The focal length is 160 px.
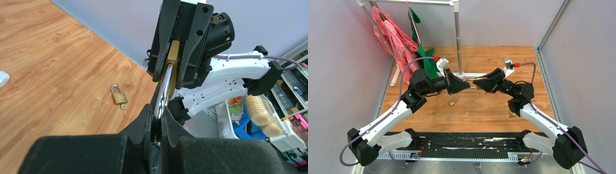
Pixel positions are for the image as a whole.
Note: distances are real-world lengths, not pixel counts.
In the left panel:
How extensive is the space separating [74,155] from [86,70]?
58.9cm

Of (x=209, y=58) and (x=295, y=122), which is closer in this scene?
(x=209, y=58)

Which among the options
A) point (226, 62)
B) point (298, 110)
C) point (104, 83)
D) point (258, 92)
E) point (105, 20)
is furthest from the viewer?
point (298, 110)

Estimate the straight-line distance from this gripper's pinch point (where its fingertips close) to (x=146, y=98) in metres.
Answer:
0.514

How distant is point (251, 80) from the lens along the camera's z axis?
44.1cm

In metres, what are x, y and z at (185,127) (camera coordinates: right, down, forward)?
(0.126, 0.173, 0.697)

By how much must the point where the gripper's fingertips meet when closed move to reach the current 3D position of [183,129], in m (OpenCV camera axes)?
(0.015, 0.004, -0.065)

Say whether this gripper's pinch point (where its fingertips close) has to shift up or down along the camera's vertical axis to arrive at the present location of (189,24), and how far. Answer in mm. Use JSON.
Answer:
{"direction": "up", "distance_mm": 99}

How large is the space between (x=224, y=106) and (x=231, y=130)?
167 mm

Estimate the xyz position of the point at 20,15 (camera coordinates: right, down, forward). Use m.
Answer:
(-0.474, -0.255, 0.539)

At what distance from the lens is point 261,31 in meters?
0.625

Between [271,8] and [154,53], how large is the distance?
24.38 inches

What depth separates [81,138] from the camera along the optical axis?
3.4cm

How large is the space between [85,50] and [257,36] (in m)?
0.702

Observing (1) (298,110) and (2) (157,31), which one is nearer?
(2) (157,31)

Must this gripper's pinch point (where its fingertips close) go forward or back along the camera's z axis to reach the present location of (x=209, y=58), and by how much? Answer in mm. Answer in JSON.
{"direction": "forward", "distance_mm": 169}

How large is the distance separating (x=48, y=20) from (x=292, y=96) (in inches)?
201.87

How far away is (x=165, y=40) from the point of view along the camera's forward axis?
0.174 metres

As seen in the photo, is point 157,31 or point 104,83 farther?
point 104,83

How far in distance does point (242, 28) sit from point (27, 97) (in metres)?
0.772

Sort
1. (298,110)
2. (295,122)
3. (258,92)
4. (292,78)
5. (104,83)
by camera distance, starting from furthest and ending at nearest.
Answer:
1. (292,78)
2. (298,110)
3. (295,122)
4. (104,83)
5. (258,92)

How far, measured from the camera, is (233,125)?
30.24 inches

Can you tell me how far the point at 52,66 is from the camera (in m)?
0.496

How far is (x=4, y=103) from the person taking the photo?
37.0 centimetres

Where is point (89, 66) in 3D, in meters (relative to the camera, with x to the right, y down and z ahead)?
(-0.252, -0.081, 0.583)

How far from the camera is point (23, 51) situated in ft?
1.542

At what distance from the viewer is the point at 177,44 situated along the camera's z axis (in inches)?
6.45
